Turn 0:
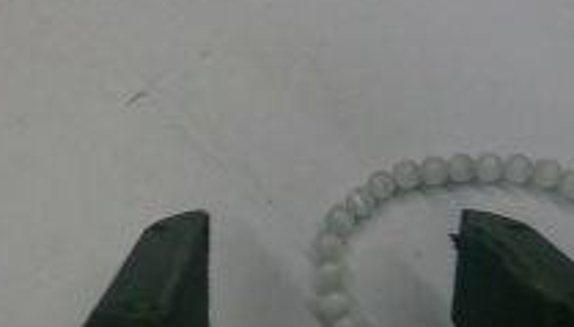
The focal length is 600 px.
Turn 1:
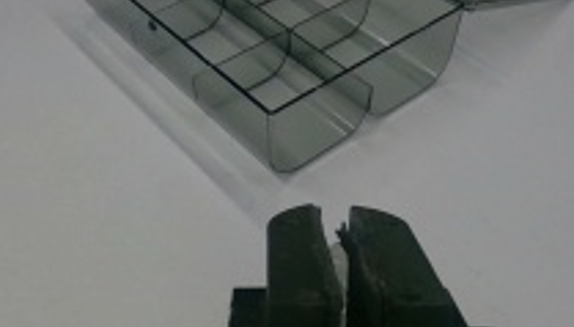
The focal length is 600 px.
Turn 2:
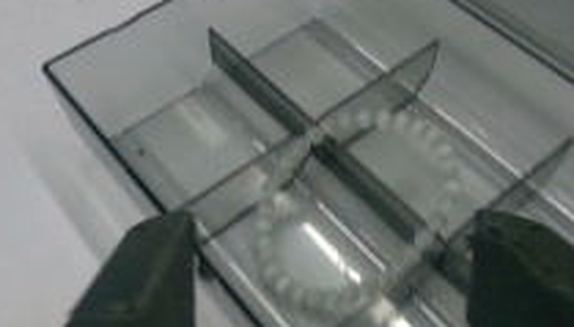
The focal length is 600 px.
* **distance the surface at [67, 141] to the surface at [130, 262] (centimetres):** 16.0
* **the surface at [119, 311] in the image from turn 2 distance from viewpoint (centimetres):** 7.0
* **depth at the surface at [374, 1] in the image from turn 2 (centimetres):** 24.3
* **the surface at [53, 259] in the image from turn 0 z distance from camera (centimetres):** 12.6
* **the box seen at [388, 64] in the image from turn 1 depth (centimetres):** 28.0
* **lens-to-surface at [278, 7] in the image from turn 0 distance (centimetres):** 15.4
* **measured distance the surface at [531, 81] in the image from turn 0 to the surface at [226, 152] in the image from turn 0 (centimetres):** 7.1
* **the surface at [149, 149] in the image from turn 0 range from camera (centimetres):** 13.7
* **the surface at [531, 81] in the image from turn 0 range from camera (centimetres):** 13.9
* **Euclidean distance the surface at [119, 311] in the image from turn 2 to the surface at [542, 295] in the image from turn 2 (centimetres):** 5.4
